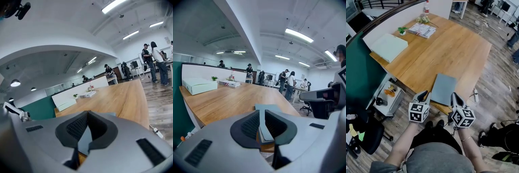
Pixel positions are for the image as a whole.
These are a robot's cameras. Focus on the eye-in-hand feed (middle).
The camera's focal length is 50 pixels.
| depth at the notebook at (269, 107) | 29 centimeters |
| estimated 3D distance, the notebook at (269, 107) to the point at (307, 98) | 21 centimeters |
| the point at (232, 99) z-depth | 31 centimeters |
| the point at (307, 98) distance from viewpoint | 11 centimeters |
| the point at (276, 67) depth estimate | 478 centimeters |
